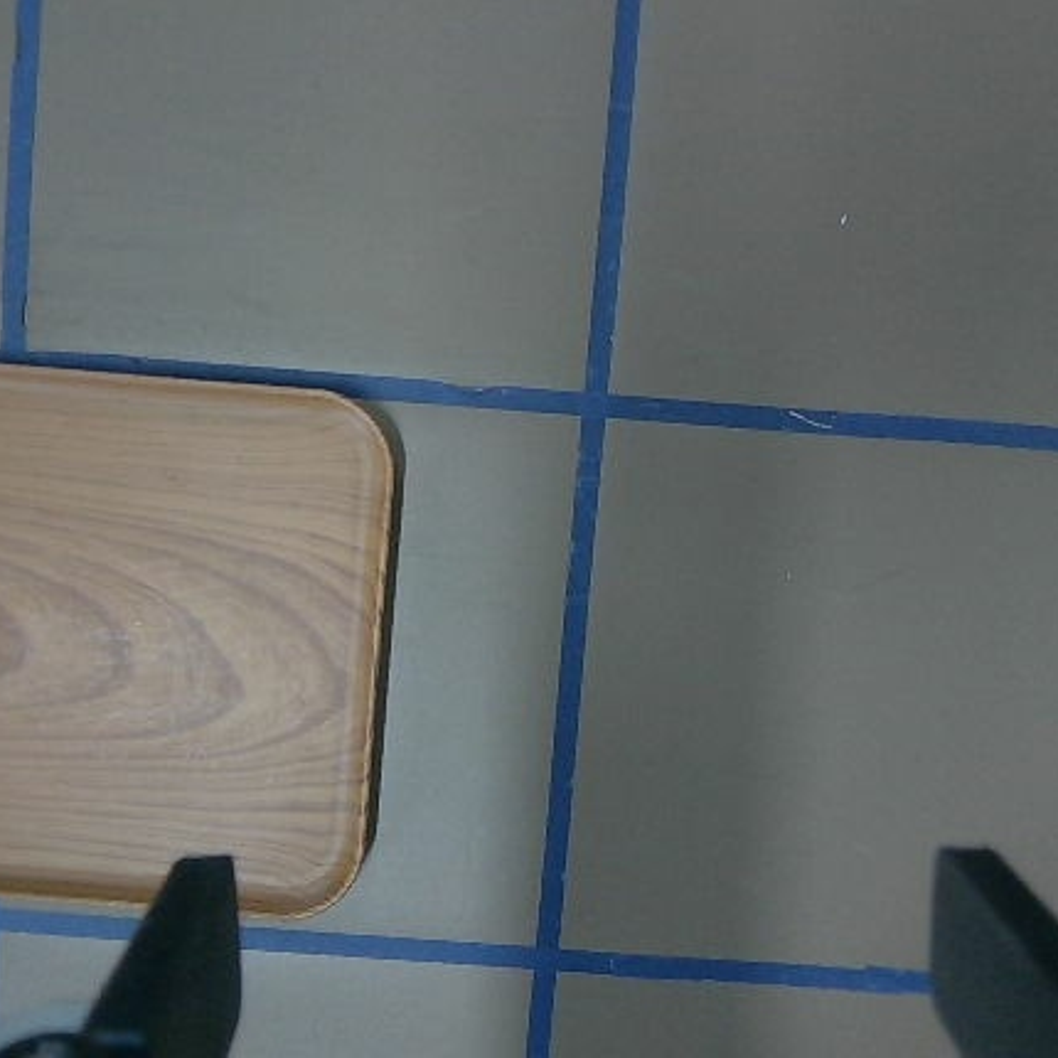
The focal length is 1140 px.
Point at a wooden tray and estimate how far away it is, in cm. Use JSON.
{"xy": [13, 631], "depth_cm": 48.4}
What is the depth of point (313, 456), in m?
0.479
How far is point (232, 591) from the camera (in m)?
0.483
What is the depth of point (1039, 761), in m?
0.490
